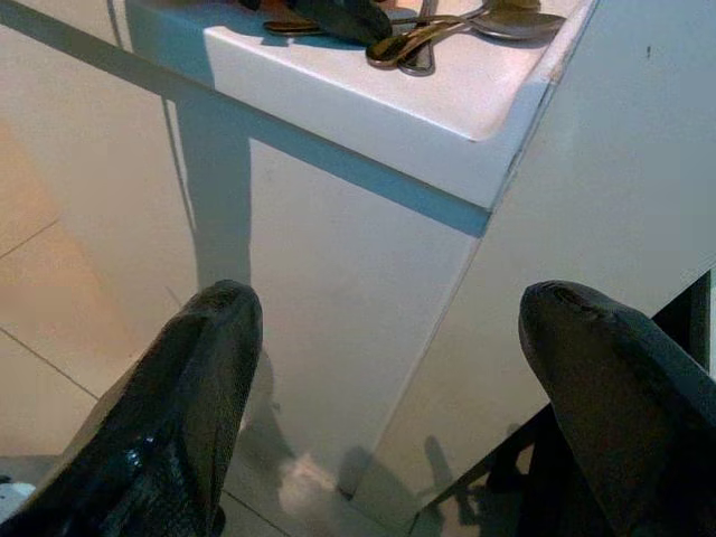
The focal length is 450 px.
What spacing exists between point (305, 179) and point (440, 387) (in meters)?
0.193

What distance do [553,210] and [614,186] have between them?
2.8 centimetres

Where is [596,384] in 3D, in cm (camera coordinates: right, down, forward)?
(4.1, 2.1, 7.7)

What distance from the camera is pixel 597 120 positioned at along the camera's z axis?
17.1 centimetres

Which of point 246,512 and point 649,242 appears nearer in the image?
point 649,242

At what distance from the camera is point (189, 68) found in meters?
0.280

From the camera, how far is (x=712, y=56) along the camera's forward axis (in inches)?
5.54

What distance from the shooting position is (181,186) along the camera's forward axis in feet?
1.283

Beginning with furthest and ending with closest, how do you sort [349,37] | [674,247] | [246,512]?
1. [246,512]
2. [349,37]
3. [674,247]

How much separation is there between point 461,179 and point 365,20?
0.336 feet

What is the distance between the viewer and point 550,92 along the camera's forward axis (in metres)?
0.175

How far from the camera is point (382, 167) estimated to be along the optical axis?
25.3 centimetres

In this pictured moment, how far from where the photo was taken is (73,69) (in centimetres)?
36.6

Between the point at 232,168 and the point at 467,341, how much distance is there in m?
0.209

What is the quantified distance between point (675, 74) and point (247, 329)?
15.8 centimetres

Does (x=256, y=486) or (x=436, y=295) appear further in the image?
(x=256, y=486)

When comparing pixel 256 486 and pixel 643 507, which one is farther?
pixel 256 486

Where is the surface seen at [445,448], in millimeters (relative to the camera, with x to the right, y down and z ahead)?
(84, 174, 424)

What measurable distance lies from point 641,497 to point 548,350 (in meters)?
0.032

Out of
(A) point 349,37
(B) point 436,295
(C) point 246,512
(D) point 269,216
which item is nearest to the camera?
(A) point 349,37

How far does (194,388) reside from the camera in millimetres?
64

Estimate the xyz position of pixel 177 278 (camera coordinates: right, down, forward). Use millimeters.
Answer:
(-212, 18, 533)

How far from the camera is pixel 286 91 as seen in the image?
0.814 ft
